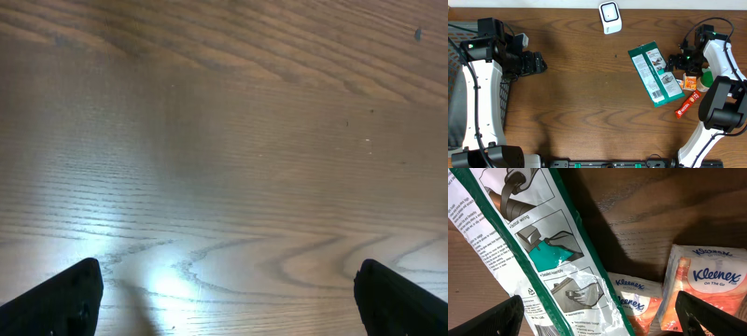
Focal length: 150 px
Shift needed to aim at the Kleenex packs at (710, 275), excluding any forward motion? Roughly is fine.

right: 0.08 meters; up: 0.01 meters

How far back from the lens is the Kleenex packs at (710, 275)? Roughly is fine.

0.10 meters

